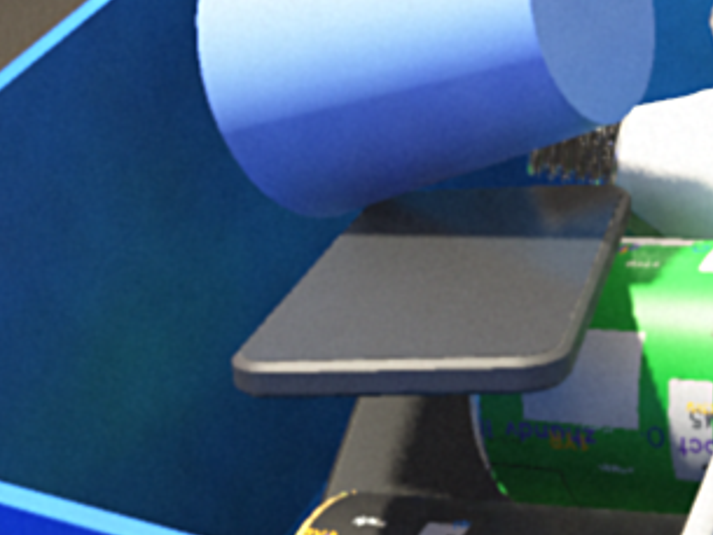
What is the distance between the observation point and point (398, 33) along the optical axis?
0.484 meters

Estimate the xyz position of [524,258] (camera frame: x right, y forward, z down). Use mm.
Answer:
(41, 482, -2)

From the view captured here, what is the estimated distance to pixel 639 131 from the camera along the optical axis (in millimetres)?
564

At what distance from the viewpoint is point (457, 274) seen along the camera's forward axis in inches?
18.64

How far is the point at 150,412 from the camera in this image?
58.1cm

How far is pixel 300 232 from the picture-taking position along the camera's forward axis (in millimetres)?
642

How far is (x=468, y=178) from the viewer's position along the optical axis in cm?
75.1

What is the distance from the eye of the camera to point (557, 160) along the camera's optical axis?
57.4 cm

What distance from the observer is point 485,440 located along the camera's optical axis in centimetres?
51.1

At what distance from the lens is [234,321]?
61.5cm
